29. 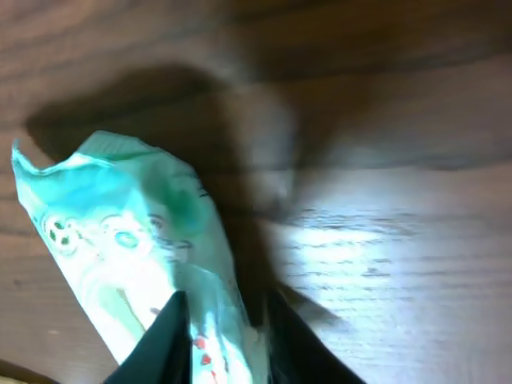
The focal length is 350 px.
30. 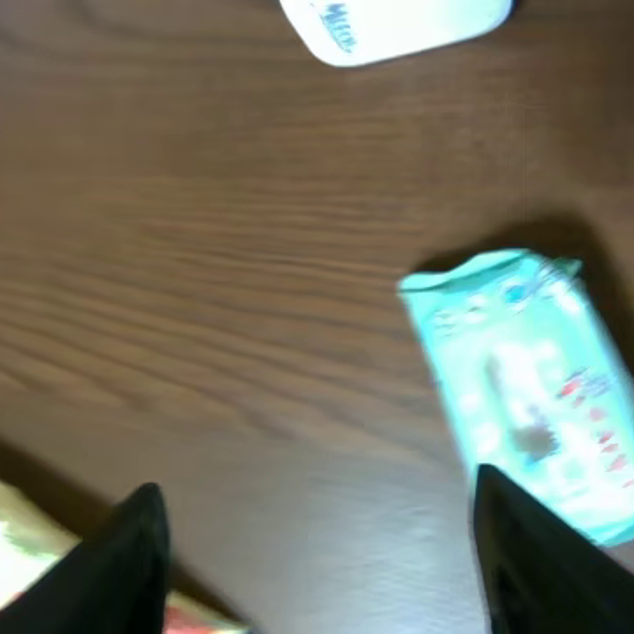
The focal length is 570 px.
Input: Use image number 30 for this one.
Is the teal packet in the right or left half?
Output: right
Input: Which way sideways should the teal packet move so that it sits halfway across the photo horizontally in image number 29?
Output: right
